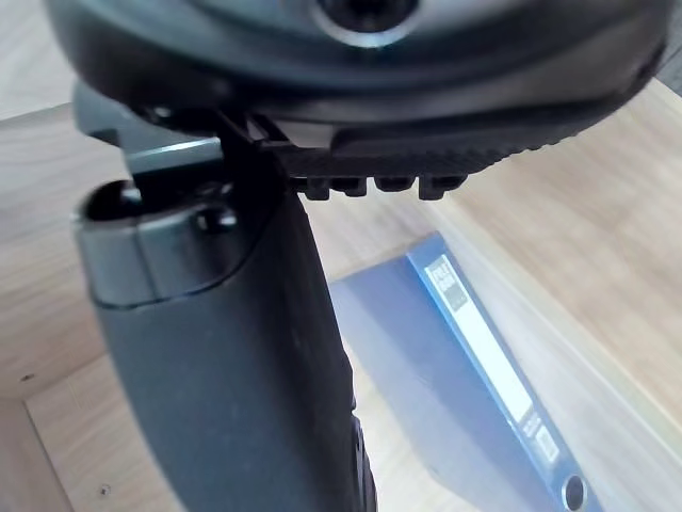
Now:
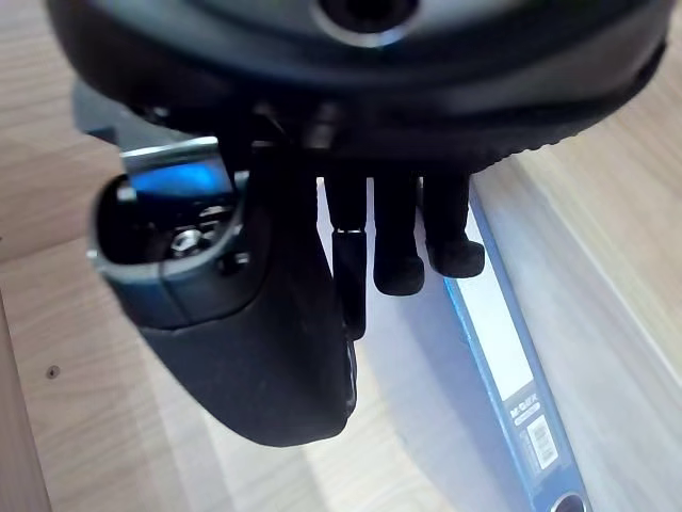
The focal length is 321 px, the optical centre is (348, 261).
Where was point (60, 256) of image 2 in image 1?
[86, 377]
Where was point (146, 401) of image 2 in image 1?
hidden
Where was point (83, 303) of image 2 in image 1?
[118, 417]
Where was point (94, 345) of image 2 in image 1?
[136, 455]
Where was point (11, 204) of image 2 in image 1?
[46, 341]
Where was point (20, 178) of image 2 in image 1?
[58, 318]
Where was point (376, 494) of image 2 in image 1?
out of view
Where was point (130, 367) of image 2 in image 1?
hidden
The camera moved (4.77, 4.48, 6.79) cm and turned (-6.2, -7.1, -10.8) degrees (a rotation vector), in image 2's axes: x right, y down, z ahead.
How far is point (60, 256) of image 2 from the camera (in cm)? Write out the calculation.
Match in image 1: (86, 377)
Lens distortion: small
Corrected for the turn = (86, 377) rotated by (6.2, 7.1, 10.8) degrees = (140, 290)
Disparity in x = 140 − 60 = 80 px
Pixels from centre = 140 − 348 = -208 px
Depth = (focal length × move right − pixels from centre × move ahead) / disparity = (321 × 4.77 − (-208) × 6.79) / 80 = (1531.17 − (-1412.32)) / 80 = 2943.49 / 80 = 36.8 cm
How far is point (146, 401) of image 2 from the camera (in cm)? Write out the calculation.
Match in image 1: hidden, so can't triangulate
Estimated depth ≈ 33.9 cm
